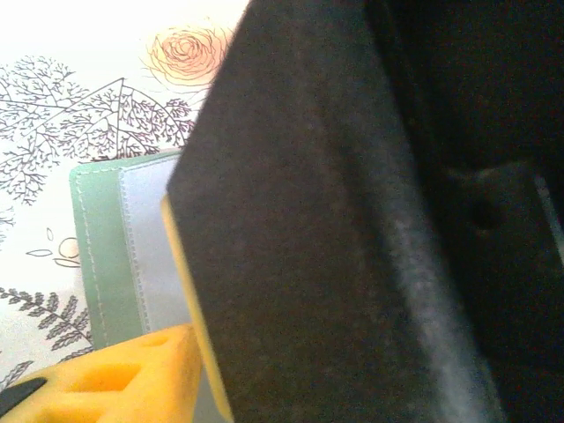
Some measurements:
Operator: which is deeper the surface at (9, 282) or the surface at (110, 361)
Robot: the surface at (9, 282)
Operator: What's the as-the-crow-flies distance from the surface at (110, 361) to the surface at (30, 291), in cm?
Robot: 6.3 cm
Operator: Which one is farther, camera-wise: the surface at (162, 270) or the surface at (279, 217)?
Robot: the surface at (162, 270)
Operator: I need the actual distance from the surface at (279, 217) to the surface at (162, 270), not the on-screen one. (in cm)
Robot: 9.6 cm
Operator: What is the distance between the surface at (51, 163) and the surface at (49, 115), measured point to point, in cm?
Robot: 1.9 cm
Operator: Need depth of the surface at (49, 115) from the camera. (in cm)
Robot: 12.6 cm
